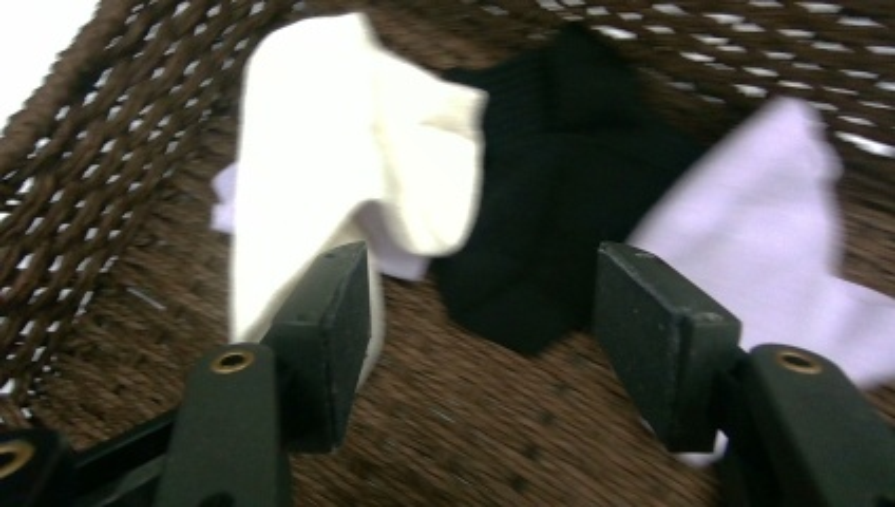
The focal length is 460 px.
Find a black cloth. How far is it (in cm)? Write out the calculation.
Position in the image: (549, 191)
Edge pixels: (446, 304), (615, 52)
Size in pixels = sqrt((615 - 446)^2 + (304 - 52)^2) = 303 px
Real size ≈ 11.7 cm
Depth = focal length * real size / size in pixels = 460 * 11.7 / 303 = 17.8 cm
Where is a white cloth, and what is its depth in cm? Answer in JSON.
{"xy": [340, 159], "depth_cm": 14.1}
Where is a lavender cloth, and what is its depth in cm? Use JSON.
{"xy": [763, 212], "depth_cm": 14.5}
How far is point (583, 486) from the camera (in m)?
0.162
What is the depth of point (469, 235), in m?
0.169
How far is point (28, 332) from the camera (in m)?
0.174
